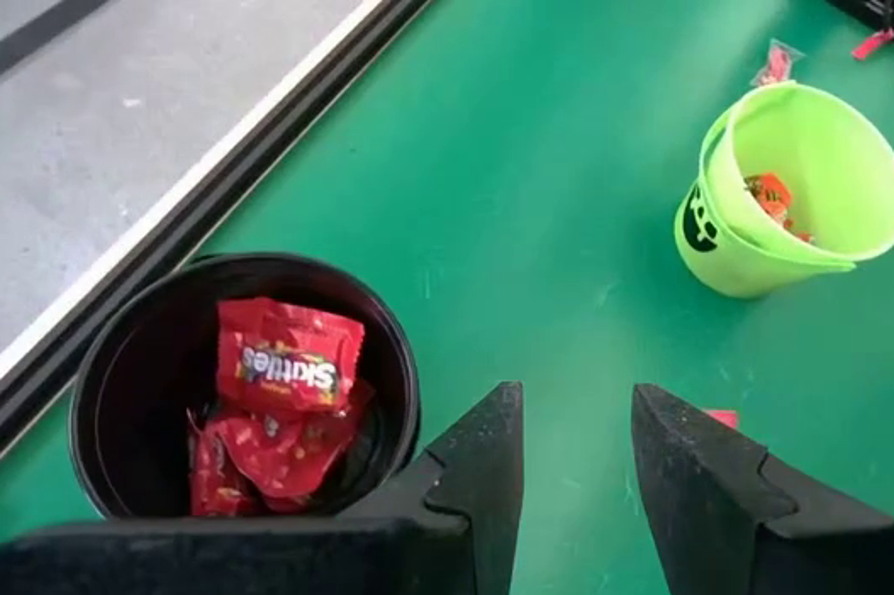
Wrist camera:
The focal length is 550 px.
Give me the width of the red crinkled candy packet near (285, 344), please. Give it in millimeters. My estimate is 80 millimeters.
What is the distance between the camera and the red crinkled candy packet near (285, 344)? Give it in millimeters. Its depth is about 308 millimeters.
